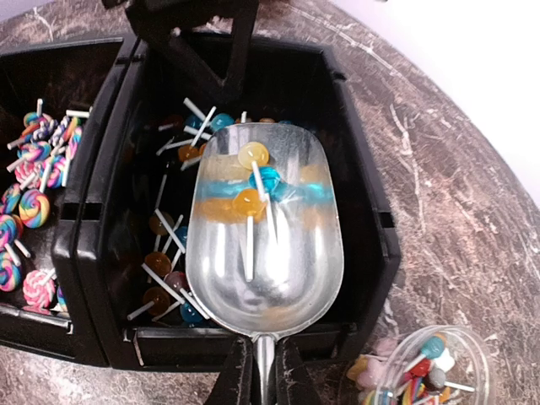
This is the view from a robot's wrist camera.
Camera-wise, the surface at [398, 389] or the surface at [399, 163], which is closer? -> the surface at [398, 389]
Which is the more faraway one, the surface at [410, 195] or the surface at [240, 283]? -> the surface at [410, 195]
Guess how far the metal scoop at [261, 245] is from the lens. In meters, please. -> 0.108 metres
